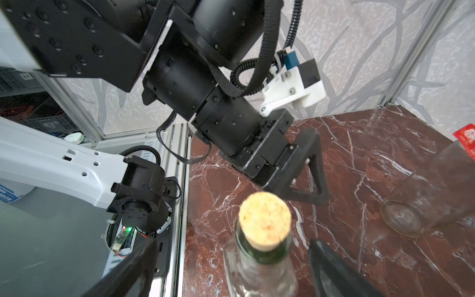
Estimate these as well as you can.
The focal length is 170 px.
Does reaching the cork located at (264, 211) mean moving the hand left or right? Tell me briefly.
From what I can see, right.
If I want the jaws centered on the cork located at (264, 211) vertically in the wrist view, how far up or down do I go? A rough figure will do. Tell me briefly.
Looks like 3 cm up.
